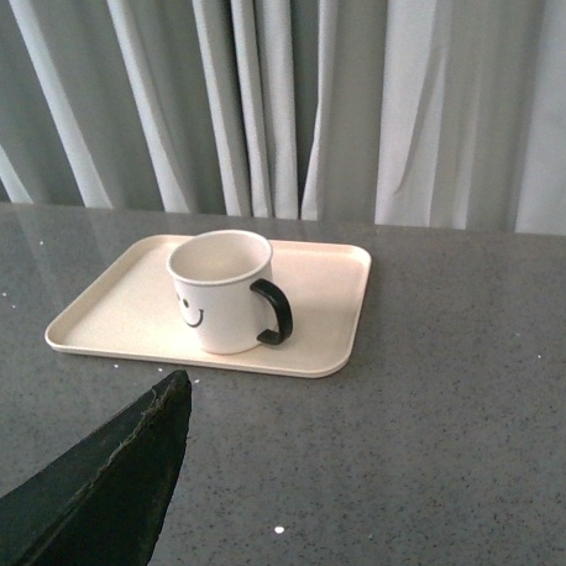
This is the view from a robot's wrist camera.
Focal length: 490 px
fingertips—the mug distance?
33.5 centimetres
